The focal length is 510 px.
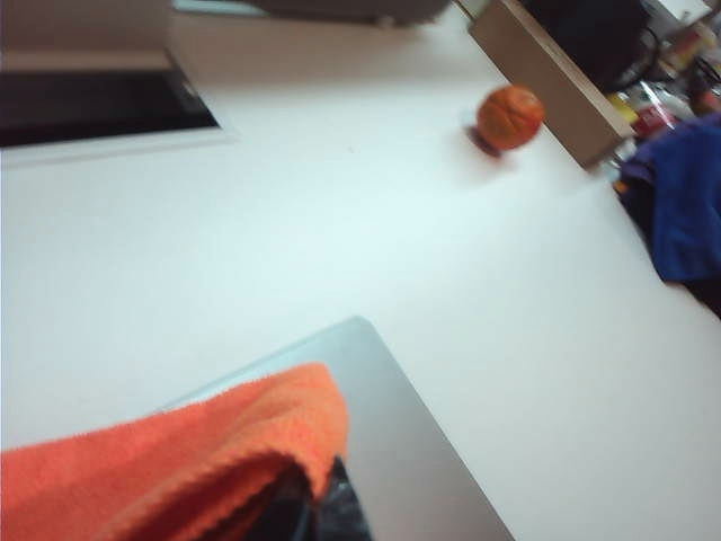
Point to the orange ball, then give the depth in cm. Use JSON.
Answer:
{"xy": [509, 117], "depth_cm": 58.9}

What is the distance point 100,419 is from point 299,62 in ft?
1.318

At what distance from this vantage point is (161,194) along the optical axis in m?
0.353

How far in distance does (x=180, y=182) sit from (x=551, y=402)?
34.5cm

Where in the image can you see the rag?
(169, 462)

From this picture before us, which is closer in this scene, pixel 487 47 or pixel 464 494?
pixel 464 494

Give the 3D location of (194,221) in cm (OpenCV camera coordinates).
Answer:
(-12.1, -3.5, 35.4)

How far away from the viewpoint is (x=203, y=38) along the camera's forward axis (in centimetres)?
47.1

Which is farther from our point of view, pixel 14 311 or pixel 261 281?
pixel 261 281

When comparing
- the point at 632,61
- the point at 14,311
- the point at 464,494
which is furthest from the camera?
the point at 632,61

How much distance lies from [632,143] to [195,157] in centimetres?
82.9

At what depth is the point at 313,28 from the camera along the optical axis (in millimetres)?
581

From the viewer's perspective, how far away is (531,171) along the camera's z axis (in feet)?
2.167

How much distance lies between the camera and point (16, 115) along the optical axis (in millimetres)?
333

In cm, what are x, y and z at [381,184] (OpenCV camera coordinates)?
(1.1, -8.3, 48.4)

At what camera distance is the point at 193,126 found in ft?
1.325

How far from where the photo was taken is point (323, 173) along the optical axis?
1.481 ft

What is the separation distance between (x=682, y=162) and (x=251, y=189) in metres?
0.604

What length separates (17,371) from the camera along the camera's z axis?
25.2 cm
